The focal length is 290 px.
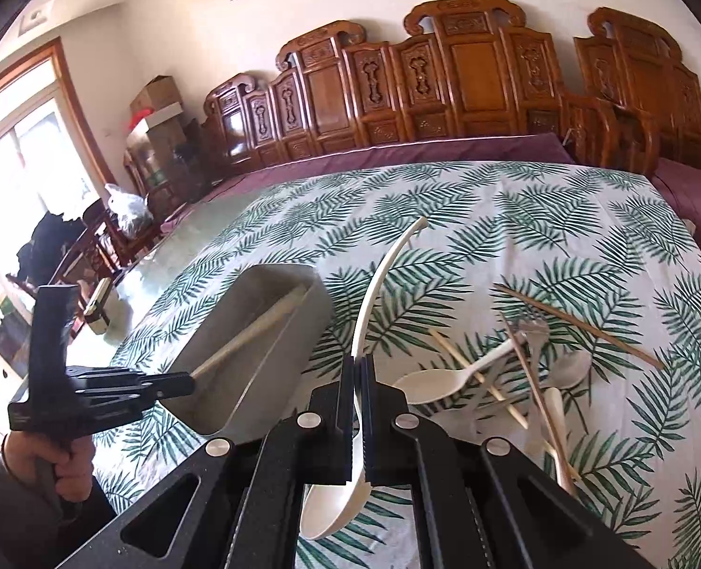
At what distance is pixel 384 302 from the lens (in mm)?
318

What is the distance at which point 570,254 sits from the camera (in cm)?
27.4

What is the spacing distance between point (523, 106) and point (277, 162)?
130.2cm

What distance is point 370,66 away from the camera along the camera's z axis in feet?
3.402

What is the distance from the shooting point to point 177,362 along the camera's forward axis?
0.880 feet

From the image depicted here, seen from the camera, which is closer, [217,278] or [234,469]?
[234,469]

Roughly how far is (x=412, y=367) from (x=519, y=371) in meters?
0.096

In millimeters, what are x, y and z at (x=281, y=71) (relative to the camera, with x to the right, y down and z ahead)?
(-370, -1139, 1214)

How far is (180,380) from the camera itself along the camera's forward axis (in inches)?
8.56

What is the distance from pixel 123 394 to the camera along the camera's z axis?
0.520 ft

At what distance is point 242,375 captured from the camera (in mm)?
297

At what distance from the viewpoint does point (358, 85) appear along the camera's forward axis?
3.644 ft

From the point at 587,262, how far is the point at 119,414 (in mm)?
462

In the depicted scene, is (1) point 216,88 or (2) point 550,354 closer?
(2) point 550,354

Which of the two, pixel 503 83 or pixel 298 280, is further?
pixel 503 83

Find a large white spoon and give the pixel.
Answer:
[367, 305]

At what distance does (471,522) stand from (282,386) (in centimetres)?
23.1

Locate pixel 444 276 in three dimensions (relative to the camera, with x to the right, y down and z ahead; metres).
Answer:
(0.106, -0.009, 0.320)
